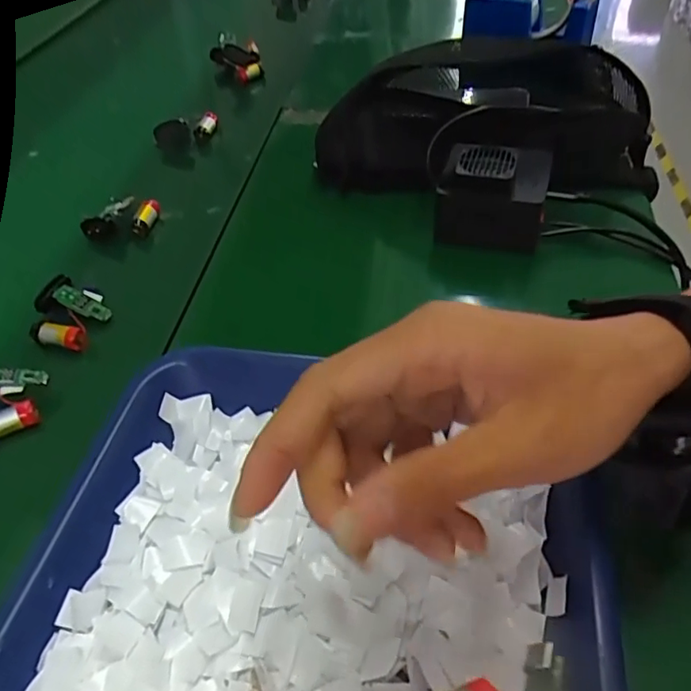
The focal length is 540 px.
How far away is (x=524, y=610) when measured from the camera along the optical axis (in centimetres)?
22.9

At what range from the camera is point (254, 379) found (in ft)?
1.04

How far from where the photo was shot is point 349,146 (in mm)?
455

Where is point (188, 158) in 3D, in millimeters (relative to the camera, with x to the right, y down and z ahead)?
(-166, -199, 573)

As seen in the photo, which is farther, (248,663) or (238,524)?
(248,663)

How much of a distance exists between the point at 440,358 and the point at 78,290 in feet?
1.10

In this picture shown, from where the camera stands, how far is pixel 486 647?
0.22m

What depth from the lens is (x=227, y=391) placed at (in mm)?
321

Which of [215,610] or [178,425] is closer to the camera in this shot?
[215,610]

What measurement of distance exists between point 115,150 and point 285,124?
0.18 metres

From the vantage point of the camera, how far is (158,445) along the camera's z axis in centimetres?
30.3

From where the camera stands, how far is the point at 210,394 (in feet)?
1.06

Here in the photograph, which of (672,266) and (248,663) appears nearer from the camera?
(248,663)

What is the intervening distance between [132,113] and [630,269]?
1.586 ft

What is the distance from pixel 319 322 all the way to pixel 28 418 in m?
0.35

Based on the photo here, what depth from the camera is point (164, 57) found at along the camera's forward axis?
3.961ft

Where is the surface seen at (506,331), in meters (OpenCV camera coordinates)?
(0.050, -0.004, 0.166)

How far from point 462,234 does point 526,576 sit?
0.26 meters

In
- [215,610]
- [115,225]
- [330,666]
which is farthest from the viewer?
[115,225]

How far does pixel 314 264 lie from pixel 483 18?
352mm

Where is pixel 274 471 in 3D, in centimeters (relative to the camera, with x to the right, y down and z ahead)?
(-2.1, 3.8, 16.2)

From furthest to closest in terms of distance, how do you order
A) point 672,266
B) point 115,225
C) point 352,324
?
point 352,324
point 115,225
point 672,266

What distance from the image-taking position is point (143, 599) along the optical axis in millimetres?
252
